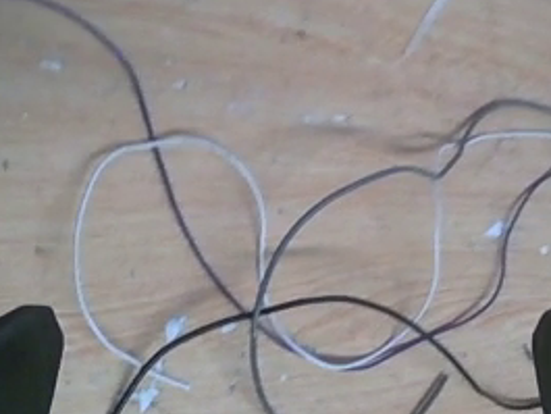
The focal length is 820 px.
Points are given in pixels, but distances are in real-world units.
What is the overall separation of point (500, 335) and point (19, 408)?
1.048ft

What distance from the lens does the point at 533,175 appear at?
1.422 ft

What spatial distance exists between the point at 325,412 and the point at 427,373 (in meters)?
0.06

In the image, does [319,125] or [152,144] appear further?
[319,125]

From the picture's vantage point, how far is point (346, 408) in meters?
0.36

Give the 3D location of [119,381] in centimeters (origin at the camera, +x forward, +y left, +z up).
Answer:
(31.0, 6.0, -6.7)

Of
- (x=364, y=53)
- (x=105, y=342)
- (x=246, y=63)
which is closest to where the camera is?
(x=105, y=342)

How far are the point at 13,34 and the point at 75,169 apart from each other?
0.181ft

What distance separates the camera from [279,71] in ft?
1.19

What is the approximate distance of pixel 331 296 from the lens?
0.36m

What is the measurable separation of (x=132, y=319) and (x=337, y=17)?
0.559 feet

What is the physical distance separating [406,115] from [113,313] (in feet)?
0.57

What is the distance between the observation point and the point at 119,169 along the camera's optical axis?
1.056 feet

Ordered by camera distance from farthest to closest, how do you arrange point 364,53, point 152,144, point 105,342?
point 364,53 → point 152,144 → point 105,342

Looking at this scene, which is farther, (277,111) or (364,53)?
(364,53)

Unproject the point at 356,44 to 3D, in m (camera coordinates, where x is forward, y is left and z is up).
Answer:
(0.387, -0.038, 0.076)

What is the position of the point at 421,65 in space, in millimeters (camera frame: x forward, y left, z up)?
(405, -72, 70)

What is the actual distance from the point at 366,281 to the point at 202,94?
112 millimetres

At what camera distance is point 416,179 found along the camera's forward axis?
1.292 feet

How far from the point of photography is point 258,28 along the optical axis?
36.1cm

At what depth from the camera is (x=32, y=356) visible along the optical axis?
0.14 meters

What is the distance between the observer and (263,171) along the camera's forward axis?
0.35 meters

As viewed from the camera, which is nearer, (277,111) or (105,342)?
(105,342)
